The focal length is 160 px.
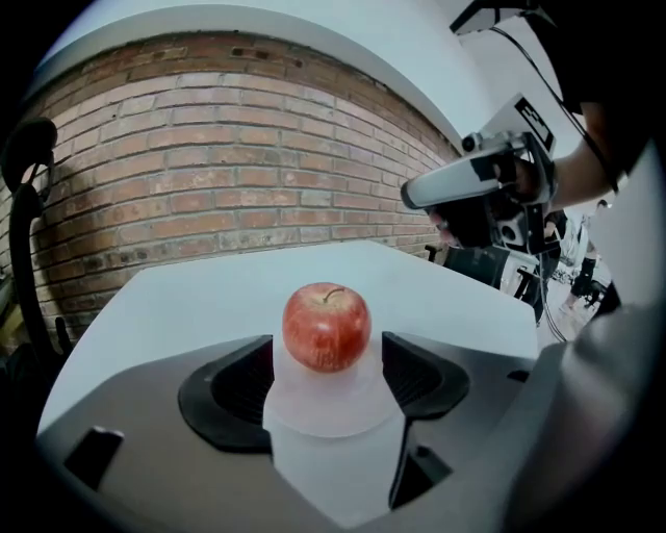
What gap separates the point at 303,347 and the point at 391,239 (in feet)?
2.405

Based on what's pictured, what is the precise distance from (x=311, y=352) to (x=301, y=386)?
57 mm

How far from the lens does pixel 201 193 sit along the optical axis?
0.296 metres

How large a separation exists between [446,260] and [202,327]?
4.433 ft

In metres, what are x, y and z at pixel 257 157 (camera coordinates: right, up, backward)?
(-0.197, 0.278, -0.340)

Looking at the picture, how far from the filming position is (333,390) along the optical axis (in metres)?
0.115

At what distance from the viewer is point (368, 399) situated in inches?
4.27

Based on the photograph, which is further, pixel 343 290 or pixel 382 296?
pixel 382 296

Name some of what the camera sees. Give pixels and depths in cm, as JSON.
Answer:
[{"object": "plate", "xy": [333, 406], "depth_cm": 10.3}, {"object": "apple", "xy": [326, 327], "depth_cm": 9.6}, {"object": "brick wall", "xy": [207, 168], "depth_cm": 28.4}]

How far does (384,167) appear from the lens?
1.864 ft

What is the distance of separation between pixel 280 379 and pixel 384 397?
94 millimetres

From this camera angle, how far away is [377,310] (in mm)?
224

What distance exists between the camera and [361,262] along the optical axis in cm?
40.0

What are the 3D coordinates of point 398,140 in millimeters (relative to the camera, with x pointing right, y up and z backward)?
(284, 547, -556)

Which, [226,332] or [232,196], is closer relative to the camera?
[226,332]

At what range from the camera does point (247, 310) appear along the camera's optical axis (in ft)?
0.667

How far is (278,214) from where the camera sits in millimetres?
425

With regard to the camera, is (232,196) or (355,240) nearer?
(232,196)
